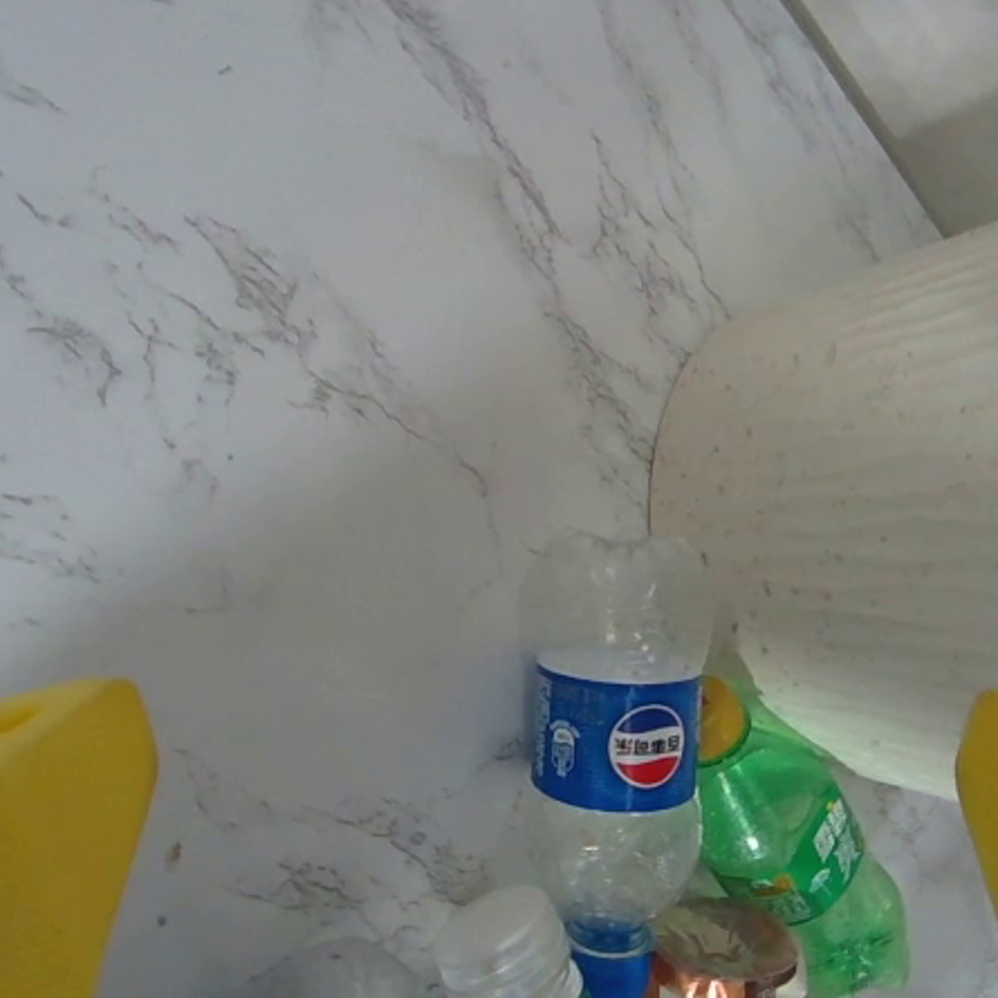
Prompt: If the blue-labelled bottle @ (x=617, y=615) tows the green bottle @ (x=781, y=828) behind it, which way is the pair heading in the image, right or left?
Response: left

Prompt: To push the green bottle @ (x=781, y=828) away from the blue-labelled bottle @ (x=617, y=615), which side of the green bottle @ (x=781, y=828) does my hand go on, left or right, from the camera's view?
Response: left

